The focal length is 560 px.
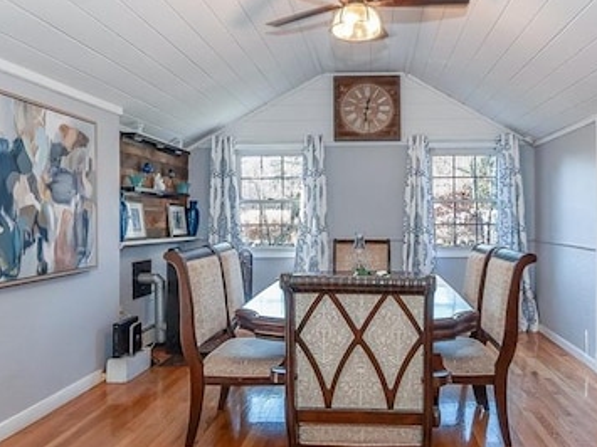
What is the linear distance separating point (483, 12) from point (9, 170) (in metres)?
2.84

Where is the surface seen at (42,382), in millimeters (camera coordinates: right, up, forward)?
(-1487, -938, 3576)

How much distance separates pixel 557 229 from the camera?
5009 millimetres

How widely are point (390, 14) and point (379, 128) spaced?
6.16ft

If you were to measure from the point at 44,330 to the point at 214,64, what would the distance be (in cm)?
213

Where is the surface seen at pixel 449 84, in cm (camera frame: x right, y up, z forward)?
(149, 136, 534)

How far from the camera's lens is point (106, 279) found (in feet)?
14.2

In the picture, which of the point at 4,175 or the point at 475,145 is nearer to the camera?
the point at 4,175

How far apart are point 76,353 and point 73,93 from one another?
1.70 meters

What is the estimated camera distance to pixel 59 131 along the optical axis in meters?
3.62

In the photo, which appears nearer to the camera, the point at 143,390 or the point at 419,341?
the point at 419,341

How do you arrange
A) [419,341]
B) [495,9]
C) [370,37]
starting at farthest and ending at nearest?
[495,9] > [370,37] > [419,341]

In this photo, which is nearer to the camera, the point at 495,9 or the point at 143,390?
the point at 495,9

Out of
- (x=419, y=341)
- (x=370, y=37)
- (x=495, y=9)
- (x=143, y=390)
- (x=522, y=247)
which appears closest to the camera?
(x=419, y=341)

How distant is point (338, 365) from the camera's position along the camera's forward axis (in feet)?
6.49

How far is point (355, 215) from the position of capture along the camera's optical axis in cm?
596

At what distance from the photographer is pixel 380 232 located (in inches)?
233

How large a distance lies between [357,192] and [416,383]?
13.5 feet

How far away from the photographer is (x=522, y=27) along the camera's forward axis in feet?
10.7

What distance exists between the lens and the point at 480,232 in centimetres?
588

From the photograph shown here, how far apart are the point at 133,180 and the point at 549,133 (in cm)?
380

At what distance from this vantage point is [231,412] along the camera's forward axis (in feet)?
11.6

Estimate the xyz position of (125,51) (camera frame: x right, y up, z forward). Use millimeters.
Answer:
(-1010, 1027, 3496)
